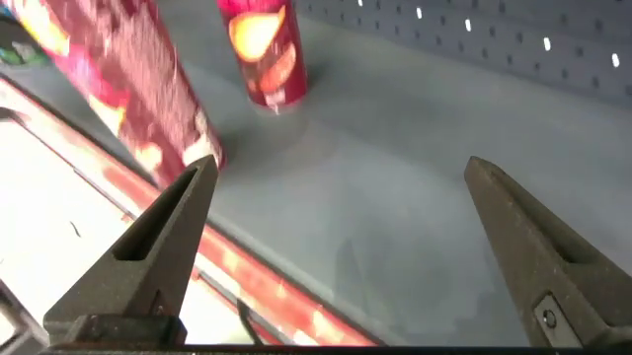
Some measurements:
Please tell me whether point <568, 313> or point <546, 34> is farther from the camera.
point <546, 34>
